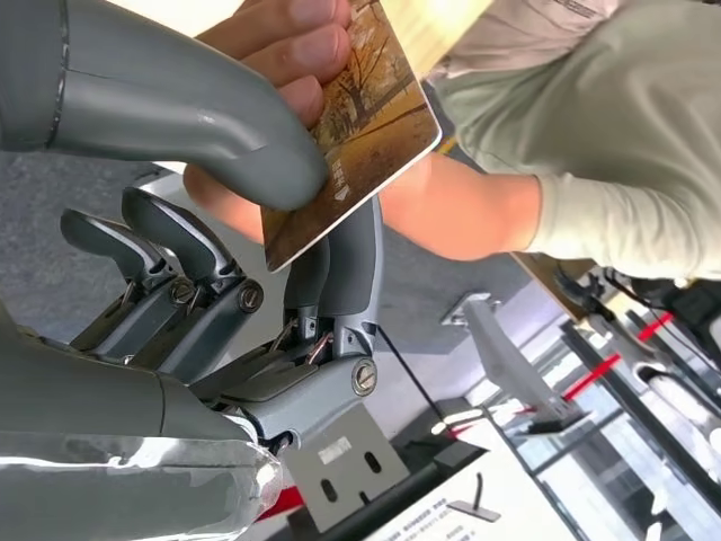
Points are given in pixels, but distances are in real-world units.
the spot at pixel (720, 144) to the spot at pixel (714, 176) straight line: 4 cm
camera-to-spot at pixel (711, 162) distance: 54 cm
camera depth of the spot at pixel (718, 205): 53 cm
